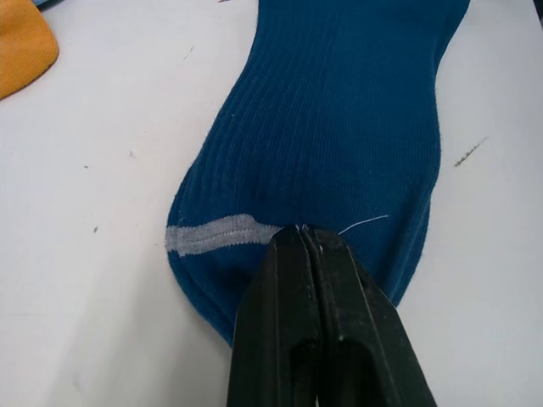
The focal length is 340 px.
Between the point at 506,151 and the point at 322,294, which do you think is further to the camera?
the point at 506,151

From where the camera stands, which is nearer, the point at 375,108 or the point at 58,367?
the point at 58,367

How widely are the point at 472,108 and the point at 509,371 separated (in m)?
0.097

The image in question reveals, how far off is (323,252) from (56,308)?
0.084 metres

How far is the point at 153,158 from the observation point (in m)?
0.127

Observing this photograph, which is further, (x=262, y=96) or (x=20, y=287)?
(x=262, y=96)

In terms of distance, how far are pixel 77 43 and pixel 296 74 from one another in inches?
4.75

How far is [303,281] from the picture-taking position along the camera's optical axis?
6.6 centimetres

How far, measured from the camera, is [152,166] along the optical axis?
0.410ft

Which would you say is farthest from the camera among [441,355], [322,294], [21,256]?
[21,256]

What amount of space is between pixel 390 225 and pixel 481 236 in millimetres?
31

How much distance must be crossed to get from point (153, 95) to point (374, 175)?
0.331 feet

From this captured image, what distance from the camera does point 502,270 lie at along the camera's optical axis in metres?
0.101

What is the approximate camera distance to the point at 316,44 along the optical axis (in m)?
0.146

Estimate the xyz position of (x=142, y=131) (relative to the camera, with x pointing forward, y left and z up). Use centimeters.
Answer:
(13.6, 5.3, 2.9)

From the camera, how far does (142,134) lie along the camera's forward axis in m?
0.135

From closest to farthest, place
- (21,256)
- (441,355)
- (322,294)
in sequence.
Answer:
(322,294), (441,355), (21,256)

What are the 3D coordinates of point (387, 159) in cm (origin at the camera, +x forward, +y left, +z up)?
(11.4, -3.9, 1.5)

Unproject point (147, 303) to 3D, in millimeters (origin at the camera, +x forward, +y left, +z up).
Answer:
(99, 37, -30)

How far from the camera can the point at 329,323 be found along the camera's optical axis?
2.30 inches

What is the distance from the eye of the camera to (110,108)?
0.144 metres

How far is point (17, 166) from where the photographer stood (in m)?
0.130

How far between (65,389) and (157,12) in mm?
181
